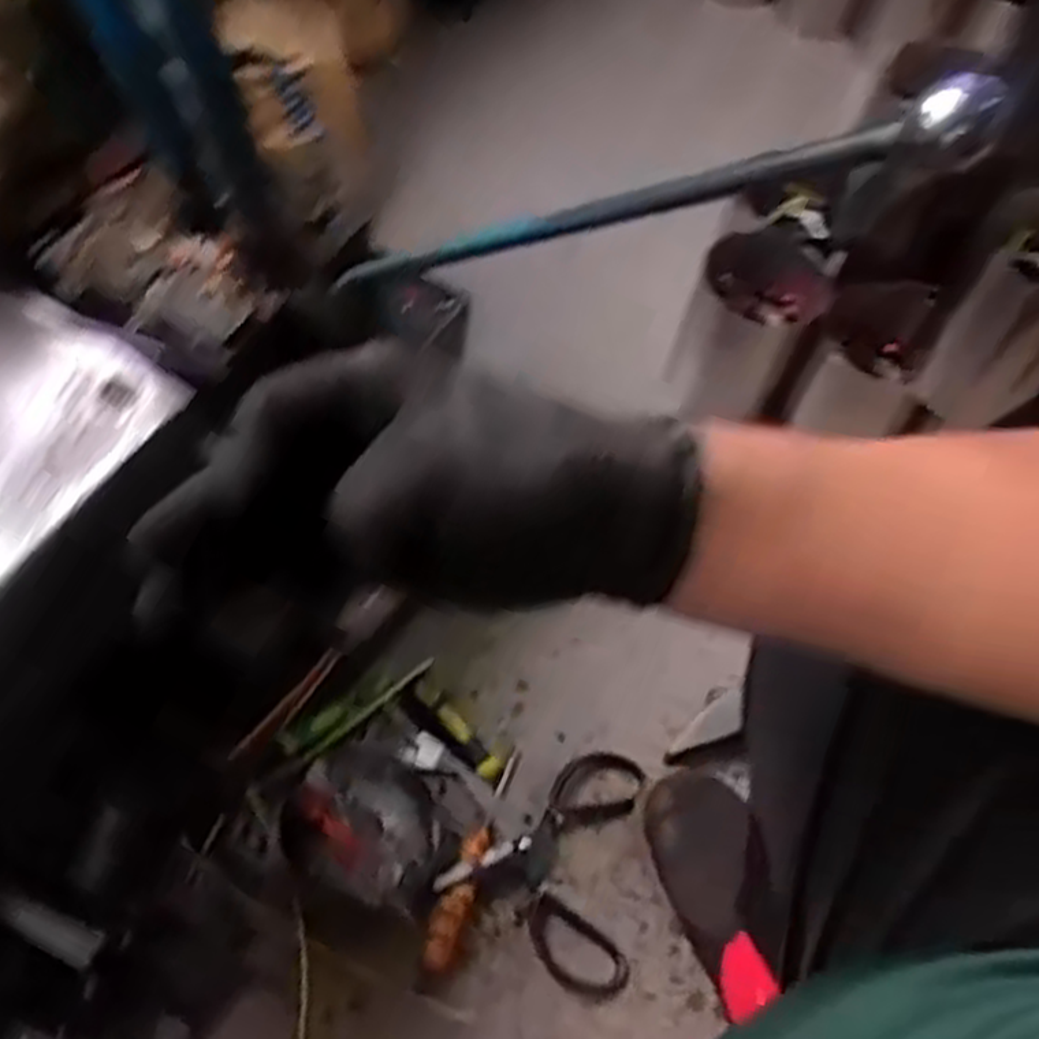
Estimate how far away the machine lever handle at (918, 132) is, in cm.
48.9
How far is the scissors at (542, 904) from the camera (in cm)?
86.3
